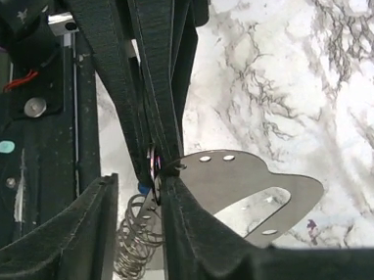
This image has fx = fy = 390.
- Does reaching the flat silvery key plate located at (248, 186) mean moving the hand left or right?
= right
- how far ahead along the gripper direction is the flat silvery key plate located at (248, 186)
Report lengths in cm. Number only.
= 1.8
